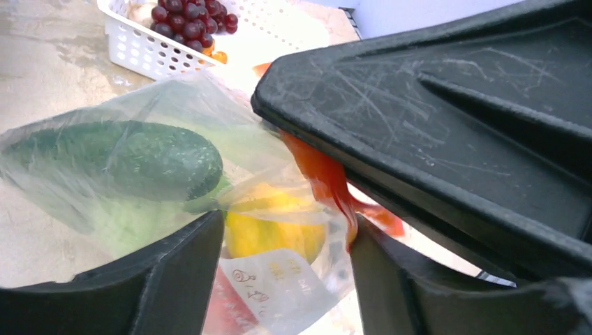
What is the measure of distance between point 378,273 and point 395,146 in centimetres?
5.2

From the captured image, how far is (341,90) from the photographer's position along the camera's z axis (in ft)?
0.208

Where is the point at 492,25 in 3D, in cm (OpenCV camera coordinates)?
(4.2, -3.1, 6.5)

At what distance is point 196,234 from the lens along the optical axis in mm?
111

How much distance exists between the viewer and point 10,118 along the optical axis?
0.301 metres

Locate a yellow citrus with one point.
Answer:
[272, 234]

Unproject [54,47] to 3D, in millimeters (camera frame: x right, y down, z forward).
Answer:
(-293, -146, 356)

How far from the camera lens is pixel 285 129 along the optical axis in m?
0.069

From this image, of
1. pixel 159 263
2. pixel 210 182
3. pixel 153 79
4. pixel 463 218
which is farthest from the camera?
pixel 153 79

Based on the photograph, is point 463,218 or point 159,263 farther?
point 159,263

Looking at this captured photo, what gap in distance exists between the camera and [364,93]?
0.206 ft

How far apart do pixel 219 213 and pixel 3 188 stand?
0.270 meters

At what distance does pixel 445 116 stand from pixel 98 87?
41.6 centimetres

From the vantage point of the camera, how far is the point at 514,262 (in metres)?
0.062

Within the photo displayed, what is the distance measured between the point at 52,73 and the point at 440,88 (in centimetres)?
43.0

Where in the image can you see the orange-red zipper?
(322, 180)

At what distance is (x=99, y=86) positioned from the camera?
364 millimetres

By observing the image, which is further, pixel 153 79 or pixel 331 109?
pixel 153 79

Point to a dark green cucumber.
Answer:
(132, 159)

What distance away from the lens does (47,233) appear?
10.86 inches
